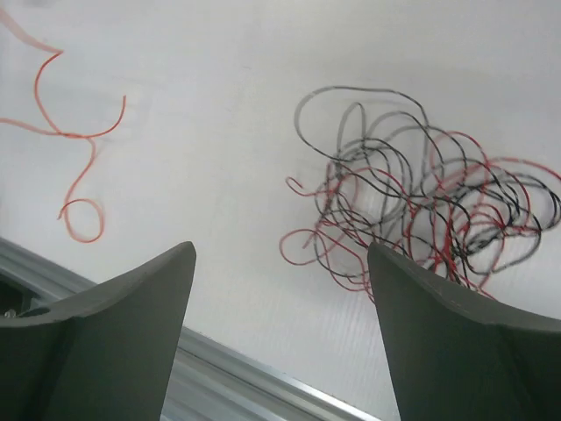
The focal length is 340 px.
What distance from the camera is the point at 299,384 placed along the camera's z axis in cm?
32.0

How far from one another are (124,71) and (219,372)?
13.60 inches

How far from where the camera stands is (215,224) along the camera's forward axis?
34.9 centimetres

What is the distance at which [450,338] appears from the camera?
8.0 cm

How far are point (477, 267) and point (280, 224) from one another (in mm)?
165

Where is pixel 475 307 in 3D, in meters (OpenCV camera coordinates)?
(0.044, 0.024, 0.082)

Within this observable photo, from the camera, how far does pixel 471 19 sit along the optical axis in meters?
0.278

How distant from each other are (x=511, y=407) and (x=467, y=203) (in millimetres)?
220

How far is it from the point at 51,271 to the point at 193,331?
22.0 centimetres

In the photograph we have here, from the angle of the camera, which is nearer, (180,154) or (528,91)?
(528,91)

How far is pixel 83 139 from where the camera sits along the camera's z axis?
1.349 feet

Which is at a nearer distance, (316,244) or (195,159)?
(316,244)

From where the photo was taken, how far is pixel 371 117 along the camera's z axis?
301mm

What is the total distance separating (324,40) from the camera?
0.316m

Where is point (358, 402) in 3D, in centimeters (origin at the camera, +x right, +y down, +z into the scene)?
(6.2, 17.1, 30.2)

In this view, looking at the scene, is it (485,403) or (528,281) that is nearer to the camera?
(485,403)

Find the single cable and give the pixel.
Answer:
(76, 135)

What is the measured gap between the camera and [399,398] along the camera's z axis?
115mm
